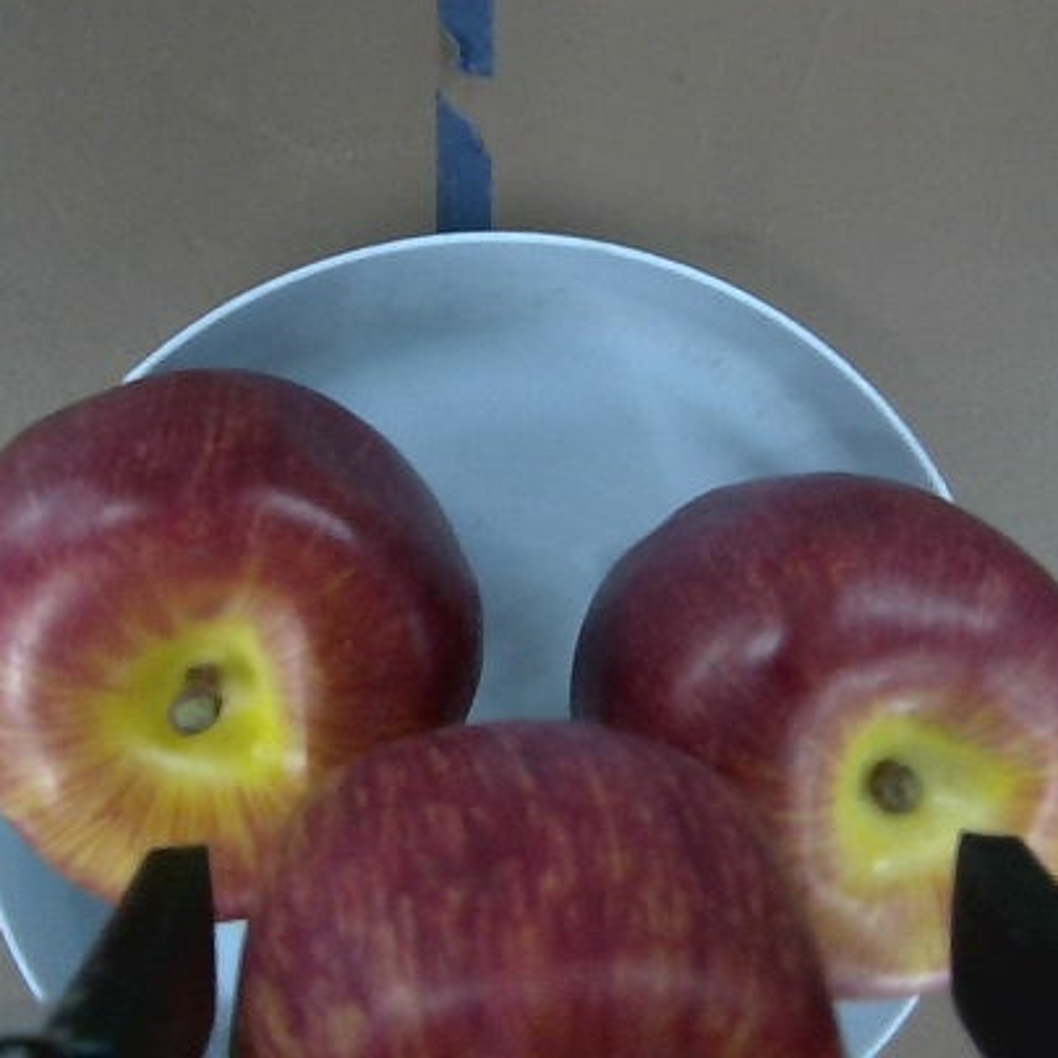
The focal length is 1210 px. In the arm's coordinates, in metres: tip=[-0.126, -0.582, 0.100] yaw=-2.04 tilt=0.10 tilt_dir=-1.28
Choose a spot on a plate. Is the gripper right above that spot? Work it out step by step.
Plate: at (570, 385)
Where the gripper would land: (526, 731)
Error right in the picture: about 0.009 m
Error up in the picture: about 0.065 m
Picture right, in the arm's axes = (cos(yaw), sin(yaw)) = (cos(-2.04), sin(-2.04)) = (-0.452, -0.892)
Picture up, in the arm's axes = (-sin(yaw), cos(yaw)) = (0.892, -0.452)
Move = error right * picture right + error up * picture up = 0.009 * (-0.452, -0.892) + 0.065 * (0.892, -0.452) = (0.054, -0.037) m
New position = tip + move = (-0.126, -0.582) + (0.054, -0.037) = (-0.072, -0.619) m
Length of the move = sqrt(0.054^2 + (-0.037)^2) = 0.065 m
Lined up (within 0.02 m)? 0.065 >= 0.02, so no
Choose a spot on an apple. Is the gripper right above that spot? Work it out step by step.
Apple: at (205, 589)
Where the gripper would land: (526, 731)
Error right in the picture: about -0.047 m
Error up in the picture: about 0.040 m
Picture right, in the arm's axes = (cos(yaw), sin(yaw)) = (cos(-2.04), sin(-2.04)) = (-0.452, -0.892)
Picture up, in the arm's axes = (-sin(yaw), cos(yaw)) = (0.892, -0.452)
Move = error right * picture right + error up * picture up = -0.047 * (-0.452, -0.892) + 0.040 * (0.892, -0.452) = (0.057, 0.024) m
New position = tip + move = (-0.126, -0.582) + (0.057, 0.024) = (-0.069, -0.558) m
Length of the move = sqrt(0.057^2 + 0.024^2) = 0.062 m
Lined up (within 0.02 m)? 0.062 >= 0.02, so no
